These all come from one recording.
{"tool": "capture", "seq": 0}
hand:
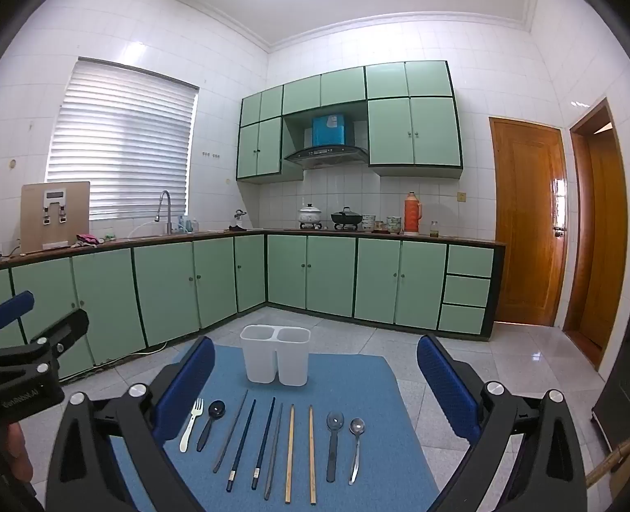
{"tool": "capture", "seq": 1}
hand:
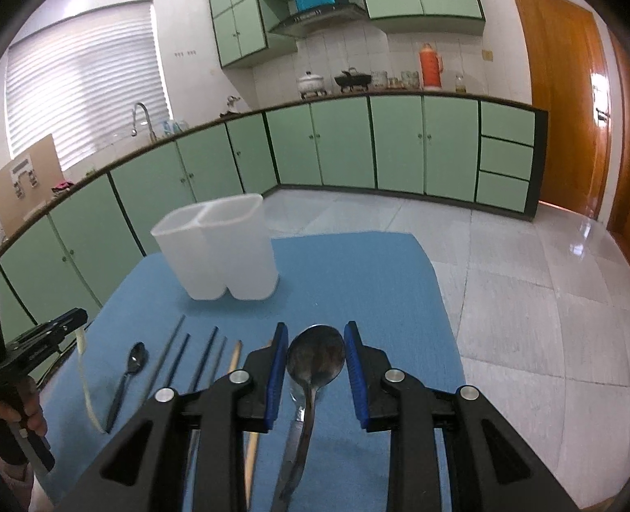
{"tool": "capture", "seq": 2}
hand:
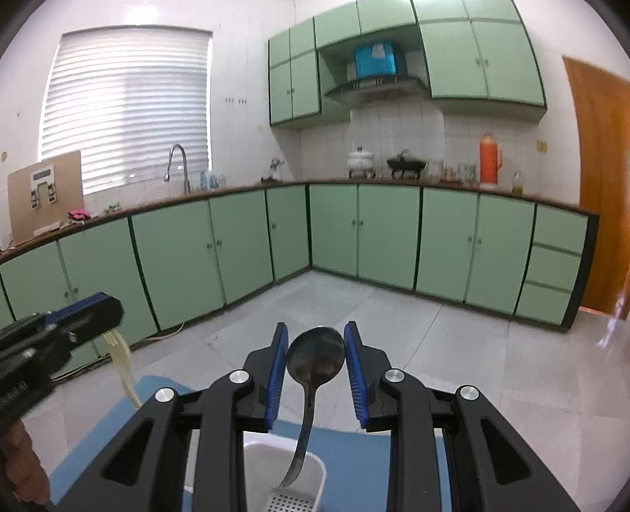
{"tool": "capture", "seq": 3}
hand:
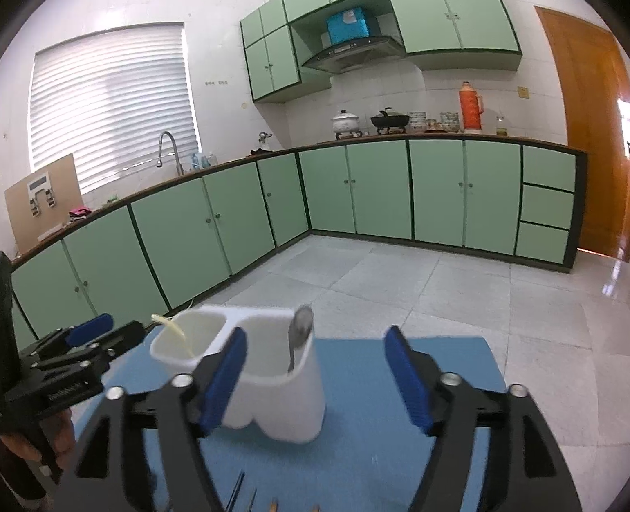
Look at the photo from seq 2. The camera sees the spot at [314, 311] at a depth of 1.58 metres.
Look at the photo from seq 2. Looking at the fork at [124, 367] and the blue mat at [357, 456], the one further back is the blue mat.
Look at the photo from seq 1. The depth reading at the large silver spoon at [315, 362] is 0.11 metres.
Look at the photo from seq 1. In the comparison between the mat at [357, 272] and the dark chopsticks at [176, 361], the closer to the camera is the dark chopsticks.
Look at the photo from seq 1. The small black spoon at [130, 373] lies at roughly 0.23 metres from the camera.
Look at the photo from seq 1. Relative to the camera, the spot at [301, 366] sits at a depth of 0.10 metres.
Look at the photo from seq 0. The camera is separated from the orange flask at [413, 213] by 1.85 metres.
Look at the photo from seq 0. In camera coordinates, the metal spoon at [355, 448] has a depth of 0.33 metres.
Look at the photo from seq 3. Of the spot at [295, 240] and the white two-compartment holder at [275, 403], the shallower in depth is the white two-compartment holder at [275, 403].
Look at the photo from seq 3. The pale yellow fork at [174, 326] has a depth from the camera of 0.21 metres.
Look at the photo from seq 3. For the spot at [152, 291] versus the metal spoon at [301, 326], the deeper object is the spot at [152, 291].
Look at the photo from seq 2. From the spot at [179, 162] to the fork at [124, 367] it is 1.95 metres.
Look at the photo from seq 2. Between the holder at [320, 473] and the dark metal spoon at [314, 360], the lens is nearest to the dark metal spoon.
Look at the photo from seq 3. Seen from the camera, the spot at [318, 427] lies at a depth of 0.20 metres.
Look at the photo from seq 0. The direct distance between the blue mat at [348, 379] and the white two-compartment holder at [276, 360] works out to 0.18 metres.
